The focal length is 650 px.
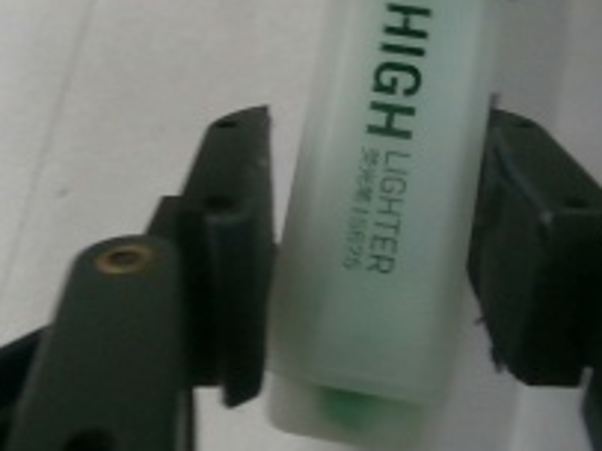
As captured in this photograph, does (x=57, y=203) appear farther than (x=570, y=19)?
Yes

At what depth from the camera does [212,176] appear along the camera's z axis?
8.5 cm

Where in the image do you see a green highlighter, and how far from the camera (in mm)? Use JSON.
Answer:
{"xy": [395, 191], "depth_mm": 84}

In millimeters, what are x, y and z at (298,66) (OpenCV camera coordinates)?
(0, -35, 143)

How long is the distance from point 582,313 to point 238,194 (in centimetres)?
4.5

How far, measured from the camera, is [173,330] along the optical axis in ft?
0.216

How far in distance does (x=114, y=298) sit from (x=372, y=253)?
0.106 feet

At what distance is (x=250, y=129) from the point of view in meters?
0.098

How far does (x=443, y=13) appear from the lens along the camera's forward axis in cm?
8.8

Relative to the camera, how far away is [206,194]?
0.081 metres

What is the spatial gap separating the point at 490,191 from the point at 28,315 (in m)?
0.111

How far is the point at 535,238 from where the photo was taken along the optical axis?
0.075m

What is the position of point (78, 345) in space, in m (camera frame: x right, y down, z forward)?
(-0.022, 0.012, 0.064)

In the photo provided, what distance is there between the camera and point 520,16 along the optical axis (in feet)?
0.435

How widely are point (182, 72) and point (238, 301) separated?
0.281 feet

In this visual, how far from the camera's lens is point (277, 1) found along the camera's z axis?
0.147 m

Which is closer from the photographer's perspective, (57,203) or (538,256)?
(538,256)
